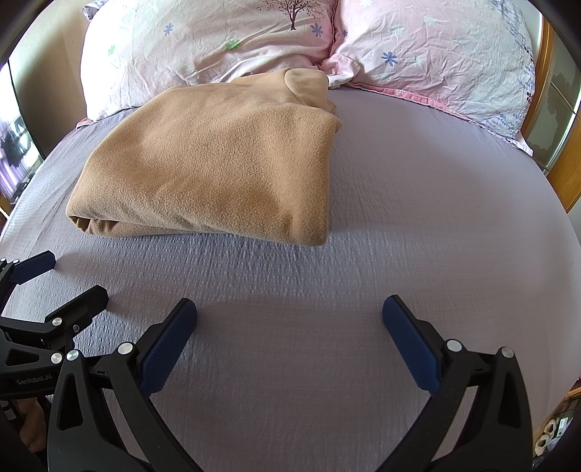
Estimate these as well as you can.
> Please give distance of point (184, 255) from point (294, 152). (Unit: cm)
Roughly 9.5cm in a straight line.
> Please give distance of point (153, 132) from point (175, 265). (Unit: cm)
Roughly 10.0cm in a straight line.
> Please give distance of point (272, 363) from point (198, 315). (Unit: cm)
Roughly 4.9cm in a straight line.
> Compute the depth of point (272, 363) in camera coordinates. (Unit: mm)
Maybe 101mm.
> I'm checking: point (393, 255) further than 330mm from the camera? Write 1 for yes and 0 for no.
0
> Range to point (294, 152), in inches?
4.0in or so.
